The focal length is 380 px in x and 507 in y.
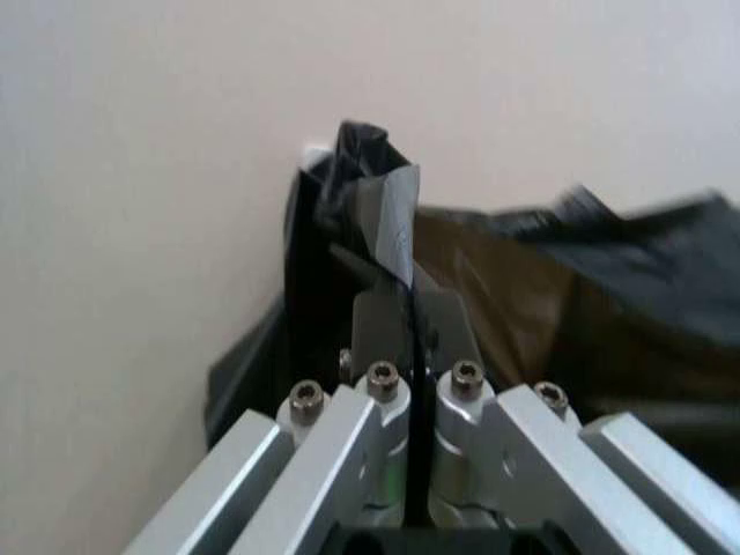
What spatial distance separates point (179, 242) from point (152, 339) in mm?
72

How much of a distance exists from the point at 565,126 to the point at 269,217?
0.493 metres

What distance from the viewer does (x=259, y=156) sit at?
1.280ft

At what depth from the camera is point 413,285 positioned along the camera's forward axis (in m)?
0.128

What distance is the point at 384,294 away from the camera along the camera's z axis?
0.409 feet

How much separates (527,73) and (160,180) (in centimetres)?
51.8

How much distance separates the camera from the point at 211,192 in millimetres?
368

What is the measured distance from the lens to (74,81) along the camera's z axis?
315 mm

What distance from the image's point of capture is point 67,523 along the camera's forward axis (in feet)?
1.032

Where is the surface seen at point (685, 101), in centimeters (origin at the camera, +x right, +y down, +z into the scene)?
(49.8, -21.1, 58.4)

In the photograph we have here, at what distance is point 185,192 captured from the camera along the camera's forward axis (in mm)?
357

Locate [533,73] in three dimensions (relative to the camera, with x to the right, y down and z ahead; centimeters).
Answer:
(25.5, -23.9, 57.3)

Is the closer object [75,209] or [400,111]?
[75,209]

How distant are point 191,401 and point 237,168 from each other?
17.9cm

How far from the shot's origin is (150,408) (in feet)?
1.130

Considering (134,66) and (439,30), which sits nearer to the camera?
(134,66)

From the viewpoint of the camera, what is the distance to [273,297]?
0.401m

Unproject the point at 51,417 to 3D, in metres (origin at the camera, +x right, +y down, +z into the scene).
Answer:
(-0.266, 0.087, 0.309)

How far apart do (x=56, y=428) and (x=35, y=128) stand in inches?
7.37

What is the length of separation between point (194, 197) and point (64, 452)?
0.198 metres

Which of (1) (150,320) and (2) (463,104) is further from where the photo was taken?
(2) (463,104)
